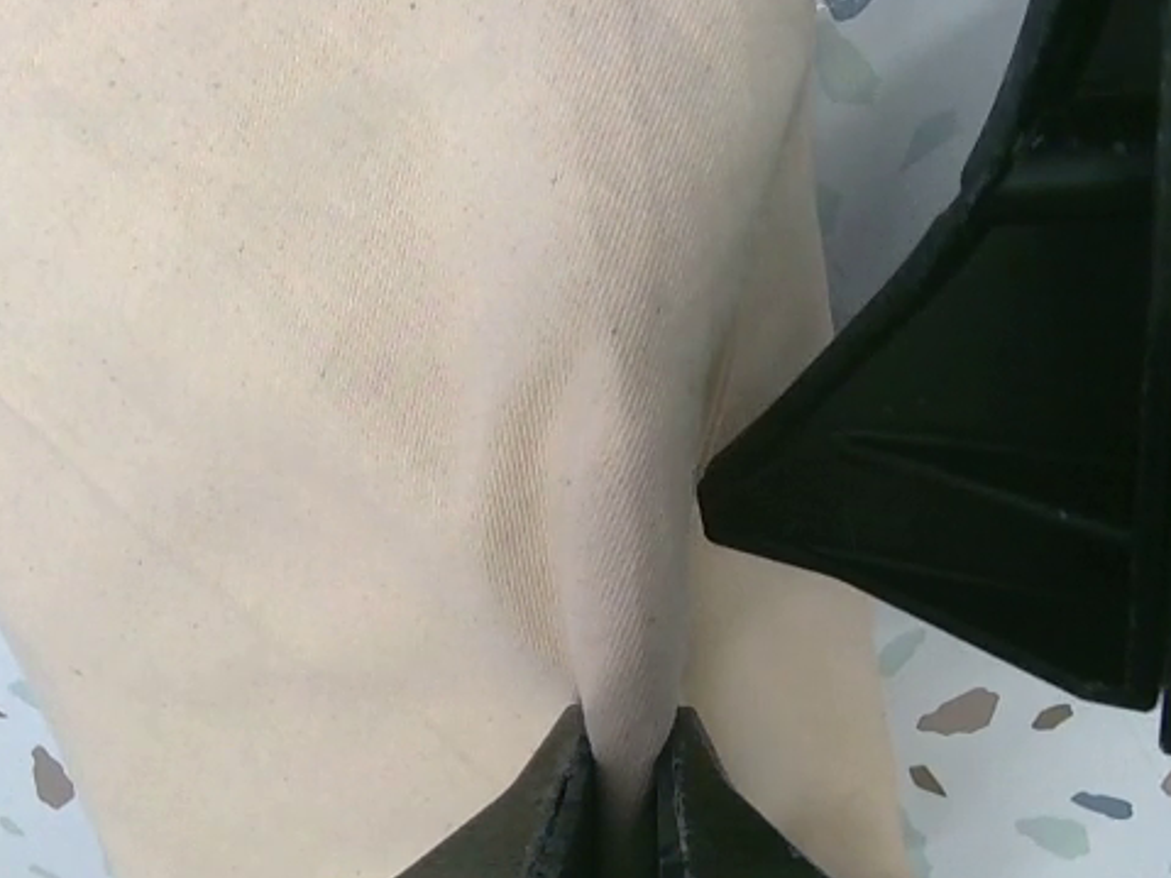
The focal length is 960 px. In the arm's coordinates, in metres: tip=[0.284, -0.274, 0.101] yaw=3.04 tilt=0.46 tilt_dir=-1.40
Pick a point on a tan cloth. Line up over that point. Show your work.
Tan cloth: at (253, 404)
Spot straight below the gripper: (637, 718)
Error right in the picture ≈ -0.080 m
Error up in the picture ≈ 0.037 m
Picture right, in the arm's axes = (cos(yaw), sin(yaw)) = (cos(3.04), sin(3.04)) = (-0.995, 0.101)
Picture up, in the arm's axes = (-sin(yaw), cos(yaw)) = (-0.101, -0.995)
Move = error right × picture right + error up × picture up = -0.080 × (-0.995, 0.101) + 0.037 × (-0.101, -0.995) = (0.076, -0.045) m
New position = tip + move = (0.284, -0.274) + (0.076, -0.045) = (0.360, -0.319) m
Length of the move = √(0.076² + (-0.045)²) = 0.088 m
Lined up before the move (within 0.02 m)? 0.088 ≥ 0.02, so no
